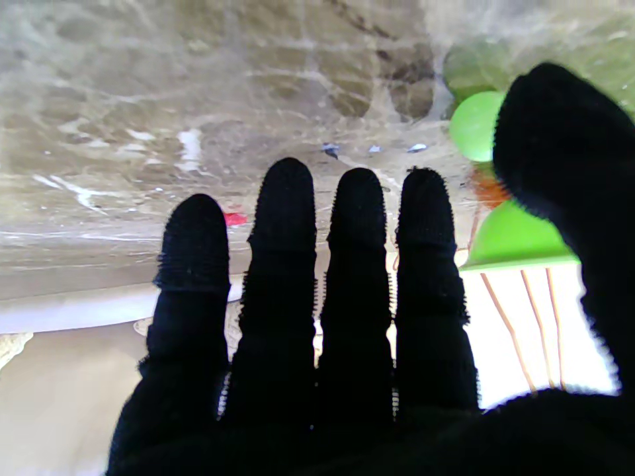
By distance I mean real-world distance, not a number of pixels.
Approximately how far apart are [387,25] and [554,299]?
0.75m

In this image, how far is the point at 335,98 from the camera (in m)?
0.10

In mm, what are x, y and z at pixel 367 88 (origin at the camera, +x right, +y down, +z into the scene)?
(13, -39, 94)

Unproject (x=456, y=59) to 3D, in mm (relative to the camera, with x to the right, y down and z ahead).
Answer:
(33, -42, 84)

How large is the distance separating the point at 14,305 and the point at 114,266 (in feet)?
0.56

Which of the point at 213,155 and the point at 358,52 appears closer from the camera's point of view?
the point at 358,52

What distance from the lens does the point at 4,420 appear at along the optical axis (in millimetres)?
466

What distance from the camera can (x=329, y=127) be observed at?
4.51 inches

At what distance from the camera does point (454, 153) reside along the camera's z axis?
142mm

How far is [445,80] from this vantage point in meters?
0.09

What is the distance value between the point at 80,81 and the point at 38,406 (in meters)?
0.56

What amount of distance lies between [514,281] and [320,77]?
2.261 ft

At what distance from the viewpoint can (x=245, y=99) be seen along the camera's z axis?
96 millimetres

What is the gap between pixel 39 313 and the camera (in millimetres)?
516

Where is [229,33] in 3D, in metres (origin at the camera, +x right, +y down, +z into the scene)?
(-0.017, -0.040, 0.071)

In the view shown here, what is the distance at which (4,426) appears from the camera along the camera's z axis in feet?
1.52

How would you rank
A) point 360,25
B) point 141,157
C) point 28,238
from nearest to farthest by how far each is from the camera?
point 360,25 < point 141,157 < point 28,238

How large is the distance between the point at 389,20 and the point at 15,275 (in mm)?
648

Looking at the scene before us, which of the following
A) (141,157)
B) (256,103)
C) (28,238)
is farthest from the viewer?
(28,238)

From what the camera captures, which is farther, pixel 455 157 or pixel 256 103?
pixel 455 157

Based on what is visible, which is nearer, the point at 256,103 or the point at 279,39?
the point at 279,39

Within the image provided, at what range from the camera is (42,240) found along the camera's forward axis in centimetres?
27.6

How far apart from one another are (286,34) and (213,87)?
2.6cm
